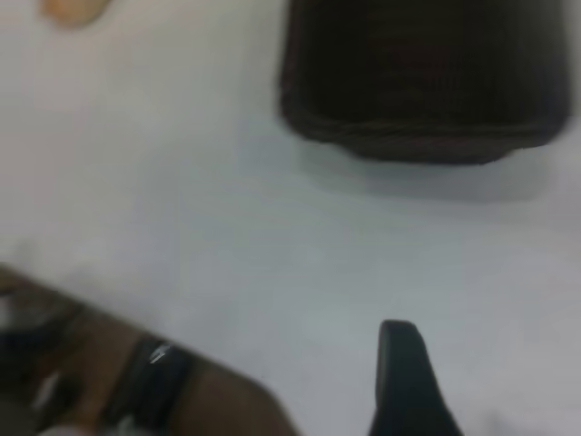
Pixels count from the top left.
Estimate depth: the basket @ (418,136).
~352 mm
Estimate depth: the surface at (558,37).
~359 mm
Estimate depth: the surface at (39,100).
~560 mm
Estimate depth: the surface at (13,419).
~440 mm
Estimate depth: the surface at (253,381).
~423 mm
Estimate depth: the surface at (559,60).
~354 mm
